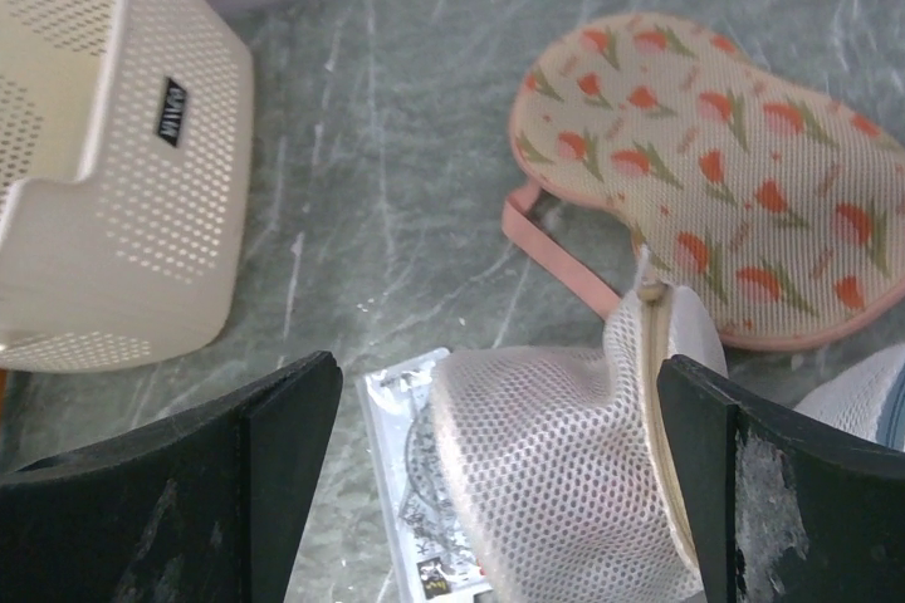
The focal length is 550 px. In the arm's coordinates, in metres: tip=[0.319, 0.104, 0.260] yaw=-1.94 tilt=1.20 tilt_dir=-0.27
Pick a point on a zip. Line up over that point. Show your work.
Zip: pixel (899, 405)
Going straight down, the gripper lands at: (564, 410)
Error right in the picture ≈ 0.137 m
Error up in the picture ≈ -0.002 m
Picture right, in the arm's axes = (cos(yaw), sin(yaw)) = (cos(-1.94), sin(-1.94)) = (-0.361, -0.933)
Picture up, in the arm's axes = (-sin(yaw), cos(yaw)) = (0.933, -0.361)
Move = error right × picture right + error up × picture up = 0.137 × (-0.361, -0.933) + (-0.002) × (0.933, -0.361) = (-0.051, -0.127) m
Target = tip + move = (0.319, 0.104) + (-0.051, -0.127) = (0.268, -0.023) m
Length of the move = √((-0.051)² + (-0.127)²) = 0.137 m
Lined up before the move (within 0.02 m)? 0.137 ≥ 0.02, so no
